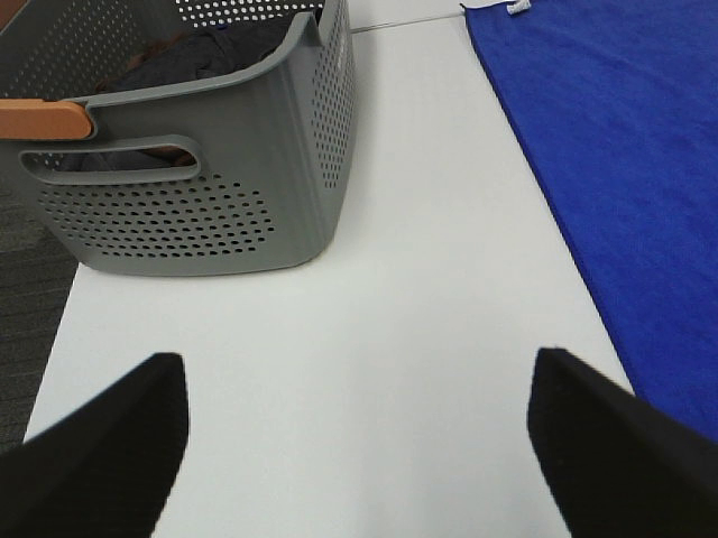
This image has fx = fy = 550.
[request] Closer to the jaws, the orange handle @ (26, 118) or is it the grey basket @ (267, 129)?
[reply] the grey basket
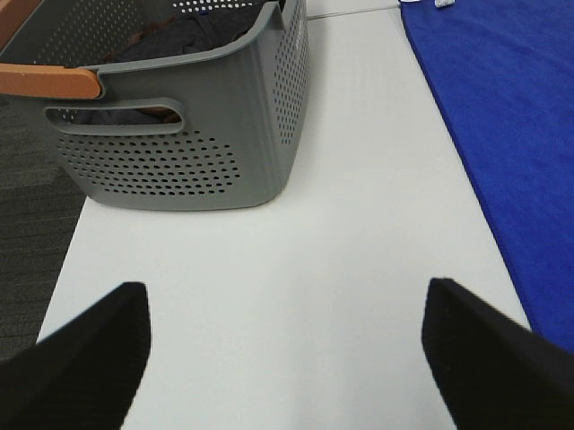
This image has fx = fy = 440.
[request] Closer to the jaws, the grey basket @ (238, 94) or is it the orange handle @ (34, 81)?
[reply] the grey basket
